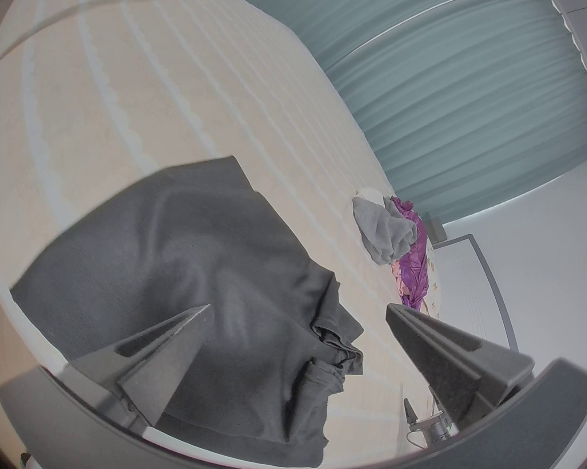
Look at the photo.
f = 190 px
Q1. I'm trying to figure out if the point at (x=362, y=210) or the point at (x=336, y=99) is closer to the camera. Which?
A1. The point at (x=362, y=210).

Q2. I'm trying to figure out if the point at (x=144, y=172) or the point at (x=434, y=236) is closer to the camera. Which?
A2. The point at (x=144, y=172).

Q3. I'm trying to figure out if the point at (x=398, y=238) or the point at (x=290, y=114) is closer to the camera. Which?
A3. The point at (x=290, y=114).

